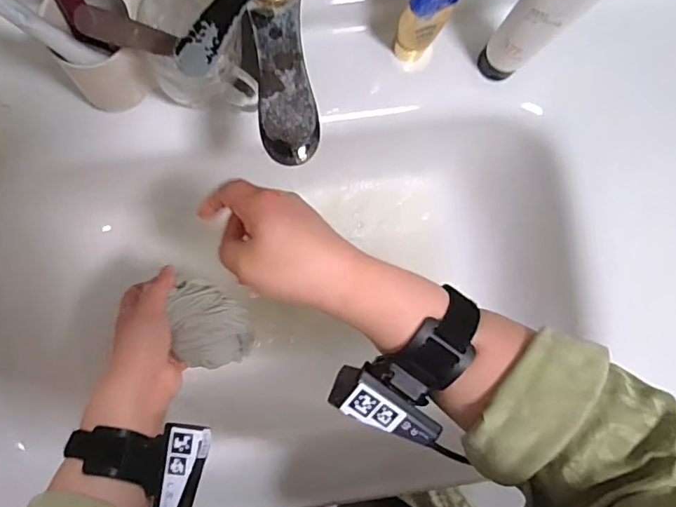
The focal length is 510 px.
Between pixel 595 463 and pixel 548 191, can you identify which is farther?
pixel 548 191

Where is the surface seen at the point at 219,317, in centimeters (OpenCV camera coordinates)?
(-11.2, 6.0, 45.3)

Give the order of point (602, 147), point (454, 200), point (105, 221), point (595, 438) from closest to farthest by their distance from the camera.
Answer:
1. point (595, 438)
2. point (105, 221)
3. point (454, 200)
4. point (602, 147)

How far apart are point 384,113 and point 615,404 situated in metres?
0.425

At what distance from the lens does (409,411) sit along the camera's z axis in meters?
0.323

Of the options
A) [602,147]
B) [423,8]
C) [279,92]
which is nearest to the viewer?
[279,92]

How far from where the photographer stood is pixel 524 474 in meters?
0.304

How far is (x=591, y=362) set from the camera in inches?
12.25

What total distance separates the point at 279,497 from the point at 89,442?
0.191 metres

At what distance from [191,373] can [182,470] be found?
18.9cm

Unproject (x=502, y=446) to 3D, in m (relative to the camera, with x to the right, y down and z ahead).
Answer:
(0.094, 0.115, 0.307)

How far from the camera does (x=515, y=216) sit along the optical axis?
22.81 inches

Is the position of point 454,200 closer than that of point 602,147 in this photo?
Yes

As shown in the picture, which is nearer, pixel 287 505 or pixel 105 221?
pixel 287 505

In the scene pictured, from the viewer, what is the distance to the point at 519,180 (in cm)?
57.6

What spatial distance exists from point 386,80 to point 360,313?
0.388 meters

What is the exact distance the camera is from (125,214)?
557 mm

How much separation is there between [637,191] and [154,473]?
2.041ft

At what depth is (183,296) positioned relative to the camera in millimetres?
460

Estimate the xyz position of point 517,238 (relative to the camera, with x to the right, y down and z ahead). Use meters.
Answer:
(0.184, -0.013, 0.578)

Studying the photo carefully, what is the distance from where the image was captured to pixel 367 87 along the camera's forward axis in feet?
2.048

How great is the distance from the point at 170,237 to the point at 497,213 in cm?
37.1

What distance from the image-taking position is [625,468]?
0.940 ft
